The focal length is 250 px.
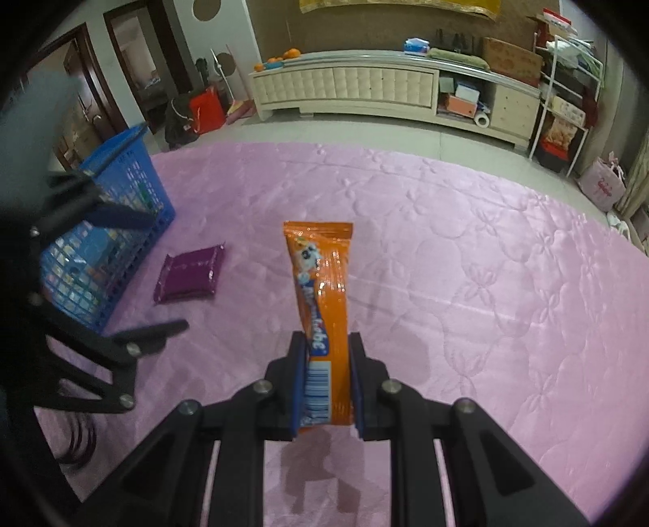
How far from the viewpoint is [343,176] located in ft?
0.86

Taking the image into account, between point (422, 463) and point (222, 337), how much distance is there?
0.569ft

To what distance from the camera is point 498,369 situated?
0.14 metres

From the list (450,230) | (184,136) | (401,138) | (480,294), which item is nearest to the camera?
(480,294)

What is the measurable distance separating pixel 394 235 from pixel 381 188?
0.07m

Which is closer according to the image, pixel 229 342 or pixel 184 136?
pixel 229 342

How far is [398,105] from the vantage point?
1079 mm

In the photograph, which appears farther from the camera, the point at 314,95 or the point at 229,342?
the point at 314,95

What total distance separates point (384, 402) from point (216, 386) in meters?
0.14

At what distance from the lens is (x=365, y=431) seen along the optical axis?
6.2 centimetres

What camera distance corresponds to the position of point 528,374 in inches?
5.00

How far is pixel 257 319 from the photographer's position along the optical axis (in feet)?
0.61

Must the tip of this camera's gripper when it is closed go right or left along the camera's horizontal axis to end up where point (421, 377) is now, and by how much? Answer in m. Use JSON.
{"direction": "right", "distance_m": 0.062}

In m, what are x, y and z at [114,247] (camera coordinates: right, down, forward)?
(-0.219, -0.028, 0.186)

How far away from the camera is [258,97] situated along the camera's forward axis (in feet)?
4.21

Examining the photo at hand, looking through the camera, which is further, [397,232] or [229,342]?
[397,232]

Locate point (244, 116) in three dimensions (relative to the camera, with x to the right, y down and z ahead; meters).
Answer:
(-0.630, -1.230, 1.570)

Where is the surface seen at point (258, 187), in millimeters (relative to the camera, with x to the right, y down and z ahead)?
(-80, -104, 276)

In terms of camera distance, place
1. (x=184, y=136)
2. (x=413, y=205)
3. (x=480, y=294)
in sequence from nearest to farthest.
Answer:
(x=480, y=294), (x=413, y=205), (x=184, y=136)

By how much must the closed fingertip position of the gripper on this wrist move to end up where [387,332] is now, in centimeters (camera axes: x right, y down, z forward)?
(4.2, 0.4, 3.7)

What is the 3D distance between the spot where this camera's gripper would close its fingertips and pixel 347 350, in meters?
0.03

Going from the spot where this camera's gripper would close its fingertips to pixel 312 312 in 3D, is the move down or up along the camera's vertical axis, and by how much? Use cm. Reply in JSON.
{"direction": "up", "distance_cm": 2.1}

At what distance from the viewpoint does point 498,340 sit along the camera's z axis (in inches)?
5.78

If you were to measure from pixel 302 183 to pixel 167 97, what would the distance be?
419.8 cm

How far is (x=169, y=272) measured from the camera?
21.5cm

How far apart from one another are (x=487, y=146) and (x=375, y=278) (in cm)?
134.6

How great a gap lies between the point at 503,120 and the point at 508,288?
53.70 inches
